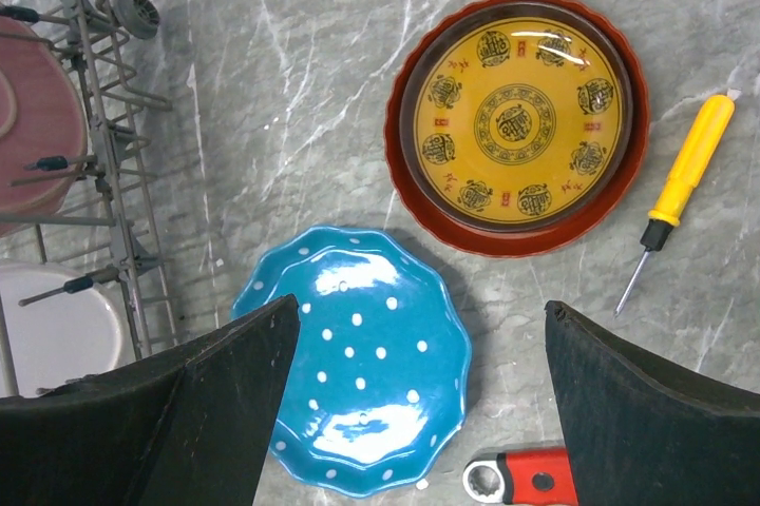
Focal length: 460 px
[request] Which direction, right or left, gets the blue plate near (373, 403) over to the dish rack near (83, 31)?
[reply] left
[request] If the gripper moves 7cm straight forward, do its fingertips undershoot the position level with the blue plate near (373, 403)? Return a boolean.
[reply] False
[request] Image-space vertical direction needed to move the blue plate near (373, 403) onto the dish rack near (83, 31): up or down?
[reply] up
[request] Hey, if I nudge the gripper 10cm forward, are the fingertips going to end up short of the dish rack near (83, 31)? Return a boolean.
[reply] True
